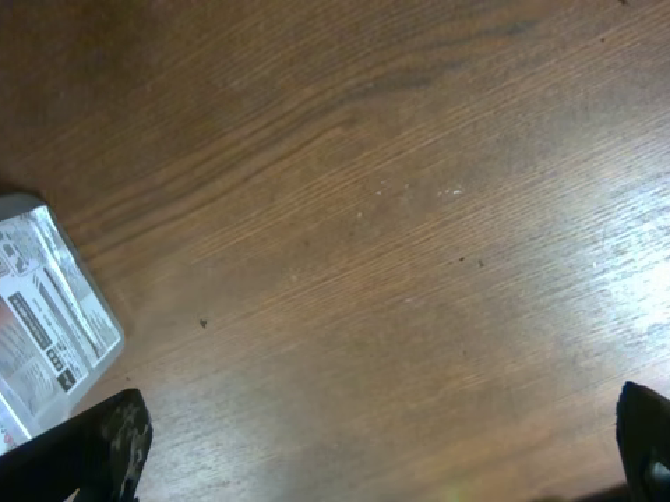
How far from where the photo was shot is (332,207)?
0.259 m

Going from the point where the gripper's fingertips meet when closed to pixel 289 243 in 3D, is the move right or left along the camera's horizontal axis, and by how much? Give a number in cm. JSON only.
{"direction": "left", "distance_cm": 3.2}

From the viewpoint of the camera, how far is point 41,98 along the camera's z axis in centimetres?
25.5

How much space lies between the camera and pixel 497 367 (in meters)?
0.286

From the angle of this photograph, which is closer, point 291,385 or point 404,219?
point 404,219

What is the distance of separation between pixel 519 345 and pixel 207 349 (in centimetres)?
20.1

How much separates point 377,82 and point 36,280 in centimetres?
20.2

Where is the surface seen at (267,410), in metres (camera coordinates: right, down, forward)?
(-0.046, 0.110, 0.316)

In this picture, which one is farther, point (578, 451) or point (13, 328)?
point (578, 451)

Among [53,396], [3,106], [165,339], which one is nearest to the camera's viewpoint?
[53,396]

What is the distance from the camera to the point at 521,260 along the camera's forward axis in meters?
0.259

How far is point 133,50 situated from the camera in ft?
0.790

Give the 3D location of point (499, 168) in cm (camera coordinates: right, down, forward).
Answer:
(9.0, -4.5, 24.2)

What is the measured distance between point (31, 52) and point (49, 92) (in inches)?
0.81

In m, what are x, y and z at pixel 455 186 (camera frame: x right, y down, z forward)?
(0.068, -0.036, 0.248)

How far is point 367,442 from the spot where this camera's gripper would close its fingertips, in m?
0.245

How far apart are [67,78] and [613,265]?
1.056 feet

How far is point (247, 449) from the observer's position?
0.330 metres

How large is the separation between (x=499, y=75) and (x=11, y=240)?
262mm

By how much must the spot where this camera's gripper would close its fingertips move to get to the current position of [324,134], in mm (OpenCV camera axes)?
(-12, -97, 151)

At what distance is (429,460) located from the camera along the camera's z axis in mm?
318

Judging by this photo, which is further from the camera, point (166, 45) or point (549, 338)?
point (549, 338)

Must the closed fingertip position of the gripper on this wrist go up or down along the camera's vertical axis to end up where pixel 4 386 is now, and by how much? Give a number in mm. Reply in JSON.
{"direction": "down", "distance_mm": 24}

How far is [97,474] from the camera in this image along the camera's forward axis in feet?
0.271

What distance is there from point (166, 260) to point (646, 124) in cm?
28.1

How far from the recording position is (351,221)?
26.1 centimetres

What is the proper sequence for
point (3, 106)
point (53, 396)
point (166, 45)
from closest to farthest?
point (53, 396), point (166, 45), point (3, 106)
